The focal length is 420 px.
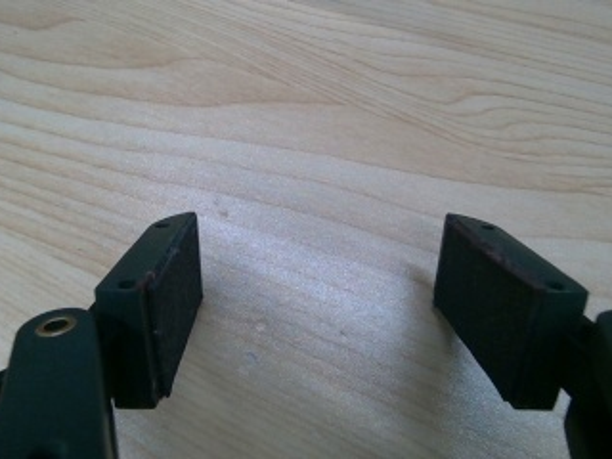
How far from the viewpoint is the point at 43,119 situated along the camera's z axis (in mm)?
137

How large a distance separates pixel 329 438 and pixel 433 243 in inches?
2.36

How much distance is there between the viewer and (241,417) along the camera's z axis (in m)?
0.098

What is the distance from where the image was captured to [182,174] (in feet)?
0.424

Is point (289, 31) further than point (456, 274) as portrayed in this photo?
Yes

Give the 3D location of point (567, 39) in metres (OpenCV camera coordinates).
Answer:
(0.102, -0.074, 0.166)

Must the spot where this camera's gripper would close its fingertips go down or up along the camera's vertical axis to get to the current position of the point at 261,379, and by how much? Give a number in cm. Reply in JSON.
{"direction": "down", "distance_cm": 3.1}

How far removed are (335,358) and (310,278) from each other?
0.88 inches

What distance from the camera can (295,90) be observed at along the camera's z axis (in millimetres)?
147

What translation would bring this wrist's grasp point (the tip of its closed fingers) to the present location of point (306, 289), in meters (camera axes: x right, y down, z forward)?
(-0.003, 0.010, 0.001)

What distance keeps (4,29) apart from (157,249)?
0.149m

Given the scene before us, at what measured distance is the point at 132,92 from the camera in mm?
144

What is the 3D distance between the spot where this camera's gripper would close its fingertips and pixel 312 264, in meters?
0.006

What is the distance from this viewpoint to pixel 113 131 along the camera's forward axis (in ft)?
0.447

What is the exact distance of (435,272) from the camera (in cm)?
11.8

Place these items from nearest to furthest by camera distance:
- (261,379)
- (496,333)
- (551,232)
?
(496,333)
(261,379)
(551,232)

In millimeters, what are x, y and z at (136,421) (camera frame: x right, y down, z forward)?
(-40, 46, 97)

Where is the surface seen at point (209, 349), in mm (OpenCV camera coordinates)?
(-25, 31, 105)

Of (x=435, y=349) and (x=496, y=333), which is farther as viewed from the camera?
(x=435, y=349)

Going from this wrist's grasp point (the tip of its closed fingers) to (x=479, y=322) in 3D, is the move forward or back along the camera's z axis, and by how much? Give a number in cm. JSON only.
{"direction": "back", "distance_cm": 3.2}

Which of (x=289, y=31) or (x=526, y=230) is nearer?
(x=526, y=230)

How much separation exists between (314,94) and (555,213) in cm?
8.6

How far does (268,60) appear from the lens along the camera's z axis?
0.505 feet

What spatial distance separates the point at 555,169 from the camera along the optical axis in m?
0.137

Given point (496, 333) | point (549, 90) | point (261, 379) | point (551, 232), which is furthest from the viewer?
point (549, 90)

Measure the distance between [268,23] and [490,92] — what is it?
0.288 feet

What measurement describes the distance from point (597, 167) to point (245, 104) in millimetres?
118
